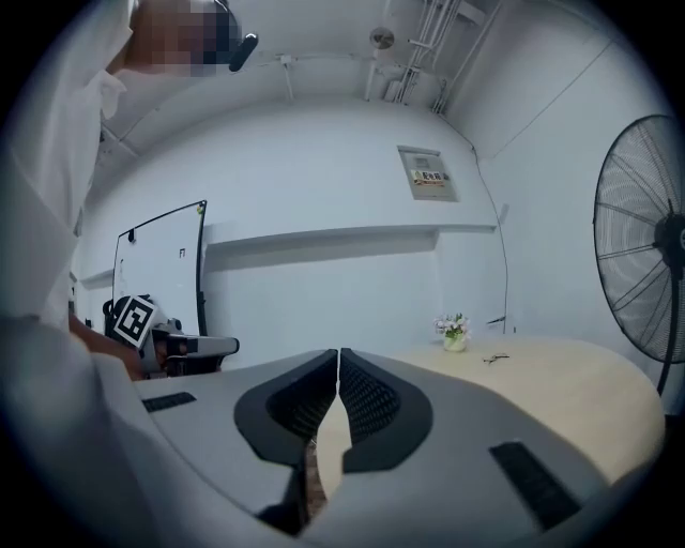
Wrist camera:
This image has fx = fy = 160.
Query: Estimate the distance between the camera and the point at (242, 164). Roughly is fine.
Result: 100 centimetres
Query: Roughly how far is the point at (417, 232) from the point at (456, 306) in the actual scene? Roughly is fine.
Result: 62 centimetres
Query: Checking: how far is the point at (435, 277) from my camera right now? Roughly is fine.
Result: 113 centimetres
